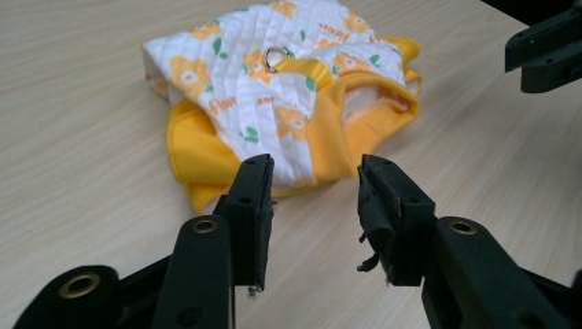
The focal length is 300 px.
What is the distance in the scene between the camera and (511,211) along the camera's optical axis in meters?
0.218

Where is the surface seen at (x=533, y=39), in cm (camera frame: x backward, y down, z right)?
(-18.9, -8.1, 15.5)

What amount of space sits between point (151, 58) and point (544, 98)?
383 millimetres

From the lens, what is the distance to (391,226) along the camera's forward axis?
78mm

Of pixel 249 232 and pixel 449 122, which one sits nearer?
pixel 249 232

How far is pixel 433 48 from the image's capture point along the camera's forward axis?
1.109ft

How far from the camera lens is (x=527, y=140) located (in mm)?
271

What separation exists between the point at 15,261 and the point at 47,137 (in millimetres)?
79

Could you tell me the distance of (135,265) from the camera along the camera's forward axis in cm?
15.3

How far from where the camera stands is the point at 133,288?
0.207ft

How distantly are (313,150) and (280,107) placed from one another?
0.038m

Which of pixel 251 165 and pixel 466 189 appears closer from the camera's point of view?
pixel 251 165

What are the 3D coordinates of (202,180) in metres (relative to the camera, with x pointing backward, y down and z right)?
(-0.159, 0.008, -0.047)

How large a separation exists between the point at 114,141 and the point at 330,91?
0.146 meters

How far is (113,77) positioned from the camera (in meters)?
0.225

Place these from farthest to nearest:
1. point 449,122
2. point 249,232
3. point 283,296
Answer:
1. point 449,122
2. point 283,296
3. point 249,232

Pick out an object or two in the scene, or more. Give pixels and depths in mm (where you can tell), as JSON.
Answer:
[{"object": "metal ring", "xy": [273, 58]}, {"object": "garment", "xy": [275, 103], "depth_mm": 192}]

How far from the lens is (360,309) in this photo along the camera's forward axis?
0.526 ft
